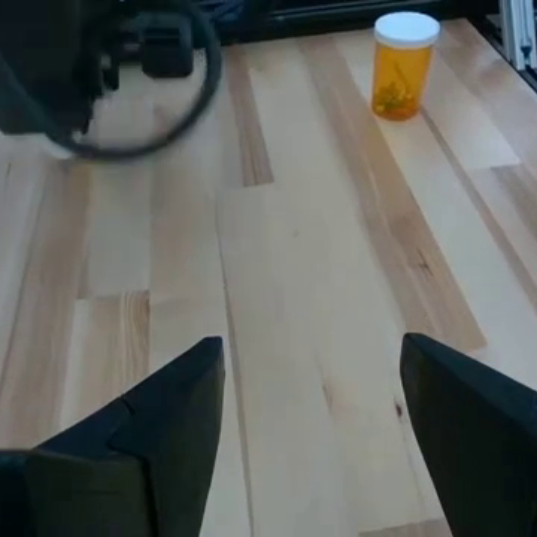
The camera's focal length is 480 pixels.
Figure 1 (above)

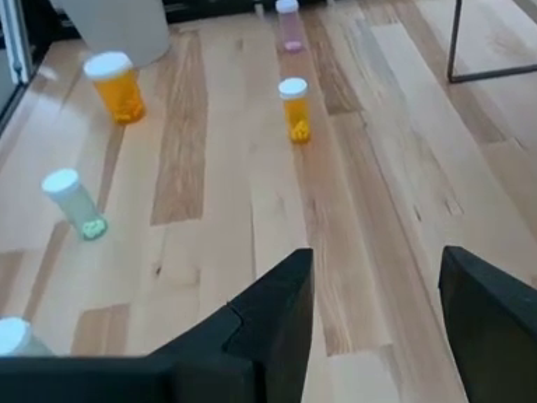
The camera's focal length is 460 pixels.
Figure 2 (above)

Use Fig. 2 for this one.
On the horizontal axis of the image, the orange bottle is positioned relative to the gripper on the left.
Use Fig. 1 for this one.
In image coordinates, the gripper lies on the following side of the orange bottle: left.
